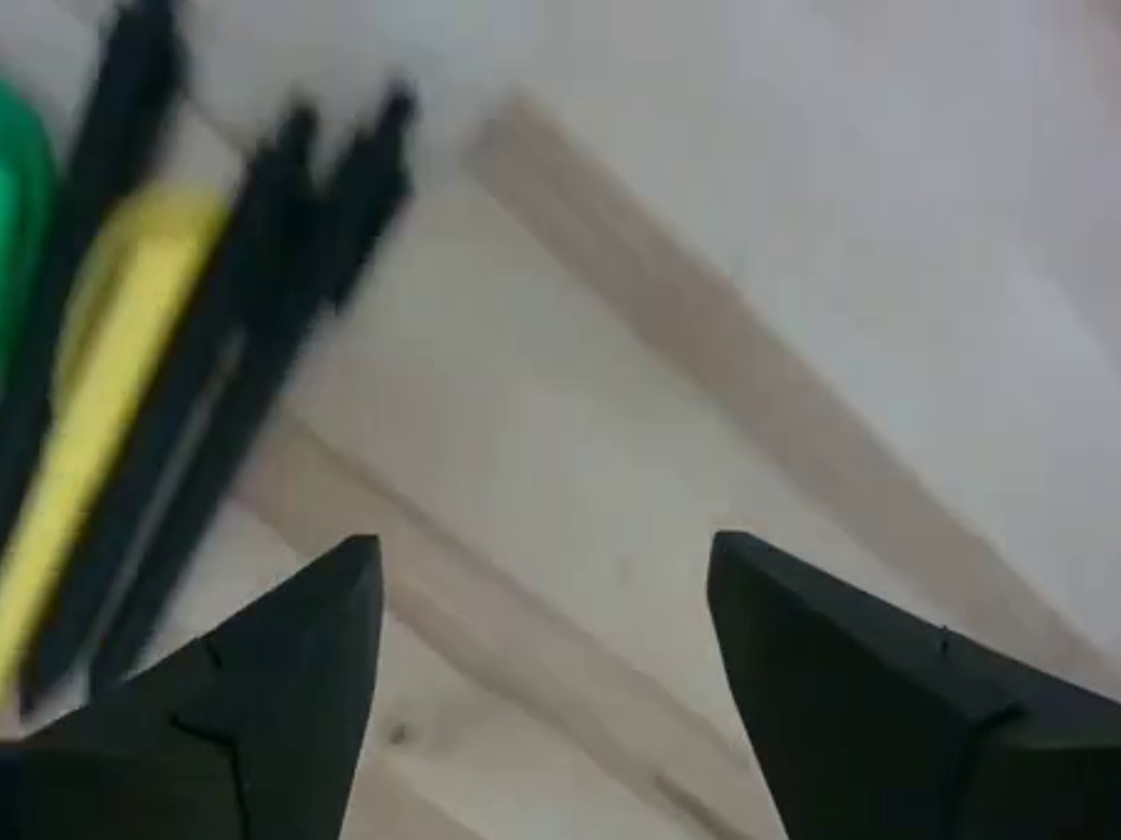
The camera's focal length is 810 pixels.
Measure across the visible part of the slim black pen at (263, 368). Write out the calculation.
True size ≈ 13.2 cm
Opposite edges: (92, 662), (413, 111)
Size in pixels = sqrt((413 - 92)^2 + (662 - 111)^2) = 638 px
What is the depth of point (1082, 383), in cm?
16.5
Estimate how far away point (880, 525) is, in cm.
17.3
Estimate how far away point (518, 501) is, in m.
0.170
